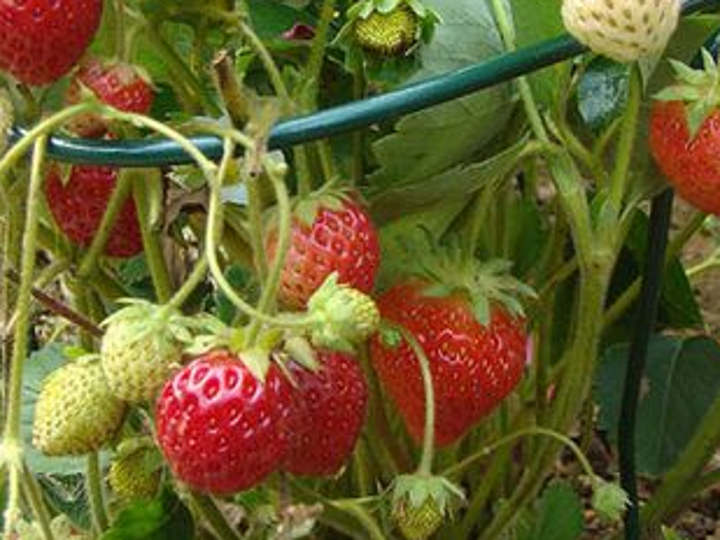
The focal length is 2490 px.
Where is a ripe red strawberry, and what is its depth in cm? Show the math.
Pixel: (450, 345)
Endpoints: (418, 438), (483, 266)
Apparent size = √((483 - 418)² + (438 - 266)²) = 184 px
Actual size ≈ 4.2 cm
Depth = focal length · actual size / apparent size = 2490 · 4.2 / 184 = 56.8 cm
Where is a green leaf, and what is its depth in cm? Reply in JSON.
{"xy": [443, 57], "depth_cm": 56.1}
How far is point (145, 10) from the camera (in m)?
0.538
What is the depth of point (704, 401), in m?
0.713
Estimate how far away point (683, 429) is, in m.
0.715
